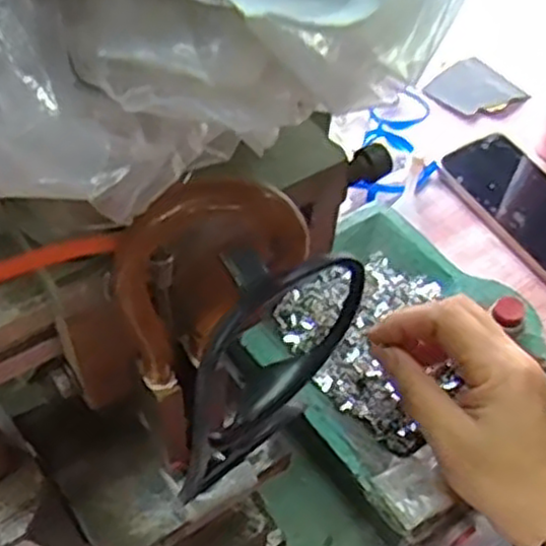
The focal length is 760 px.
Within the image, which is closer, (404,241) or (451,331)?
(451,331)

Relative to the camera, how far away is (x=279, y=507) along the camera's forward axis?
16.28 inches

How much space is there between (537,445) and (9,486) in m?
0.241

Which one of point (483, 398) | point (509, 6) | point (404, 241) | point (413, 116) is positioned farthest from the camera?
point (509, 6)

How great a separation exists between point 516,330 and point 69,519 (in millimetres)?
296

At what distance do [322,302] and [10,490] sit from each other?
251mm

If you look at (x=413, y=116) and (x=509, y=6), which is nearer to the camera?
(x=413, y=116)

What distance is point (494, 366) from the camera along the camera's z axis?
0.364 meters

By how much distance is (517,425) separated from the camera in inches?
14.22

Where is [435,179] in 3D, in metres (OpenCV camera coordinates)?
(0.137, -0.078, 0.638)

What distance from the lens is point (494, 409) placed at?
14.23 inches

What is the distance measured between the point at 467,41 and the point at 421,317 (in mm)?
591

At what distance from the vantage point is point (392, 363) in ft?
1.307

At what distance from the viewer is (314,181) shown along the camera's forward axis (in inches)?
8.64

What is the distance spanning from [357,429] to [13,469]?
0.683 feet

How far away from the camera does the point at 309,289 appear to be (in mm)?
481

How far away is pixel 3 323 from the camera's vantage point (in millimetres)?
203

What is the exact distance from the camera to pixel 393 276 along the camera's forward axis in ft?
1.612

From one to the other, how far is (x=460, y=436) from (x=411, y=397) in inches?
1.24

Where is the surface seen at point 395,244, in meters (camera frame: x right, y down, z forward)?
(0.082, -0.019, 0.506)

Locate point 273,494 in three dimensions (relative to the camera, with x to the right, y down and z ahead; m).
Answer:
(0.000, 0.124, 0.420)

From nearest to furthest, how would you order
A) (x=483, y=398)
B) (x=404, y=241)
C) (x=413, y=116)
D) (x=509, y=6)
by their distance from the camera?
(x=483, y=398) → (x=404, y=241) → (x=413, y=116) → (x=509, y=6)
